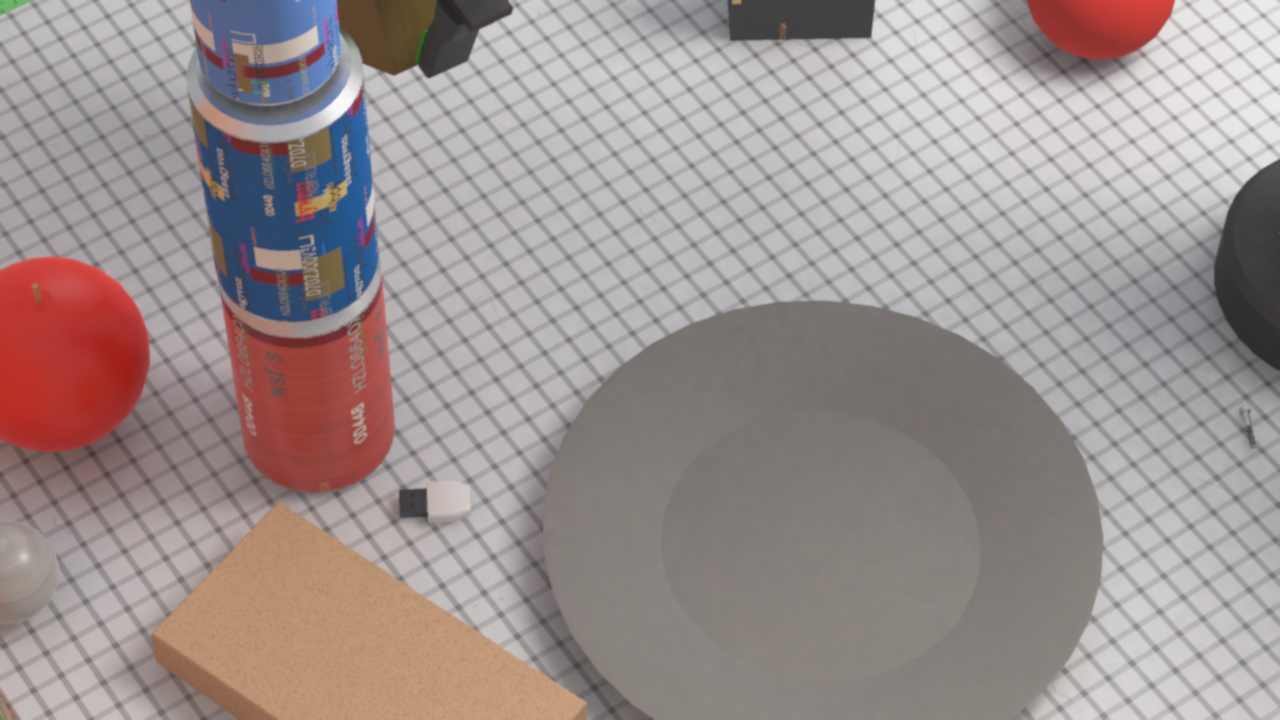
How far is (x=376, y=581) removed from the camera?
1342mm

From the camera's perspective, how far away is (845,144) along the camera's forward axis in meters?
1.513

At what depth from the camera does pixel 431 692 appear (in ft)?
4.305

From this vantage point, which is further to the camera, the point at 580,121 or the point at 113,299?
the point at 580,121

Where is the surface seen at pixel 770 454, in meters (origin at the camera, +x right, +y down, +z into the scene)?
(0.056, 0.041, 1.406)

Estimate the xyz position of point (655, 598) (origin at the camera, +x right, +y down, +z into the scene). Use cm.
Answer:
(0.6, 10.0, 135.9)

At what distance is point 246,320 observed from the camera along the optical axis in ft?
4.272

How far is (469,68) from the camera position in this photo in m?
1.537

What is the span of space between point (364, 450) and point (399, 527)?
0.037m

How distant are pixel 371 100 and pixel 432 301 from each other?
0.399ft

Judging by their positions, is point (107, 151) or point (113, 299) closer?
point (113, 299)

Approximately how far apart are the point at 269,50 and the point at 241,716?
0.300 meters

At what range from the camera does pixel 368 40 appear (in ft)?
4.648

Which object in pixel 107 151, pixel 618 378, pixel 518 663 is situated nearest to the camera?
pixel 518 663

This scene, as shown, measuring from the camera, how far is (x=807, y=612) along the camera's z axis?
1.360 meters

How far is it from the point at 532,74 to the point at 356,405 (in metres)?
0.250

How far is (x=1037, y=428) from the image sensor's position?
4.598 ft
